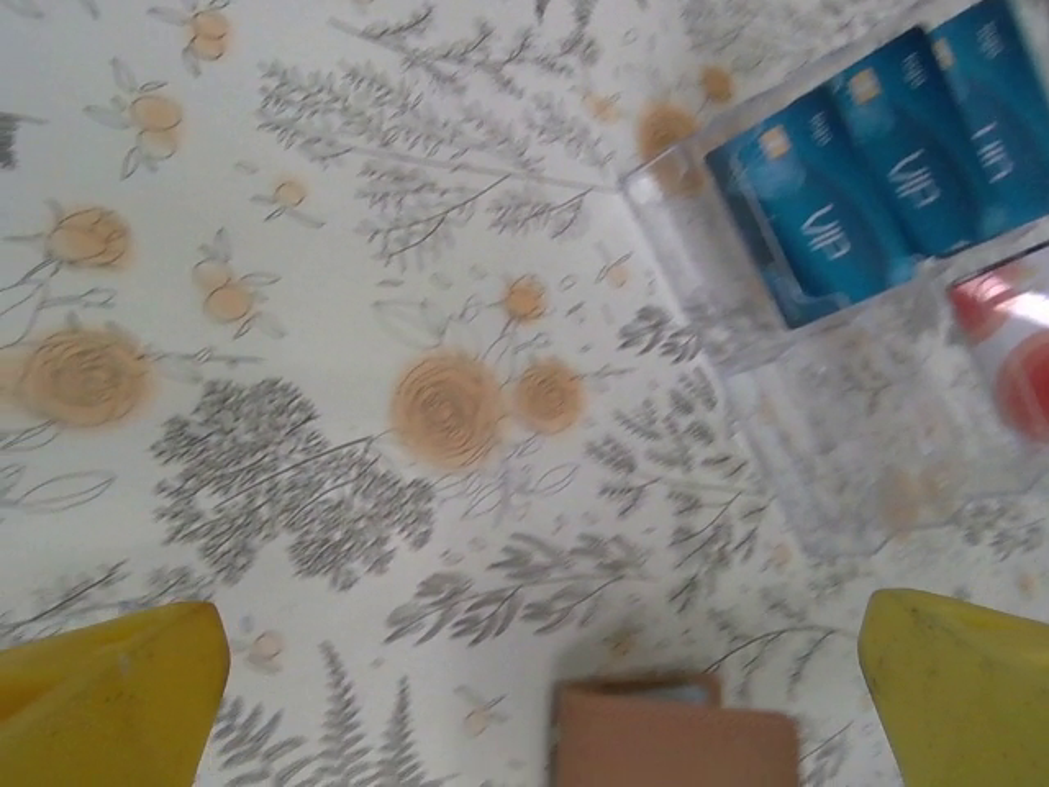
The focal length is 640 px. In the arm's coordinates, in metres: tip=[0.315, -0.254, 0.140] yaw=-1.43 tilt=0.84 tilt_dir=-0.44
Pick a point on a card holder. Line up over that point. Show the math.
Card holder: pixel (625, 736)
Spot straight below the gripper: (334, 584)
Offset right in the image ~ 0.090 m
Offset up in the image ~ -0.051 m
Image right, in the arm's axes = (cos(yaw), sin(yaw)) = (cos(-1.43), sin(-1.43)) = (0.140, -0.990)
Image up, in the arm's axes = (-sin(yaw), cos(yaw)) = (0.990, 0.140)
Move = offset right * image right + offset up * image up = 0.090 * (0.140, -0.990) + (-0.051) * (0.990, 0.140) = (-0.038, -0.096) m
Goal = tip + move = (0.315, -0.254) + (-0.038, -0.096) = (0.277, -0.350) m
Distance to move = sqrt((-0.038)**2 + (-0.096)**2) = 0.103 m
Lined up before moving (within 0.02 m)? 0.103 >= 0.02, so no
